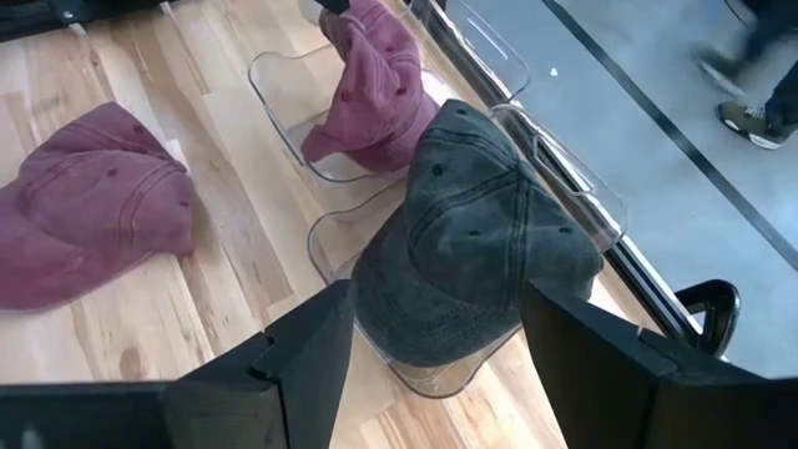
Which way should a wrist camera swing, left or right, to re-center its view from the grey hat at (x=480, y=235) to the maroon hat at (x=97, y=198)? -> left
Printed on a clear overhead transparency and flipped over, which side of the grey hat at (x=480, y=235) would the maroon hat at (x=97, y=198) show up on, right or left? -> right
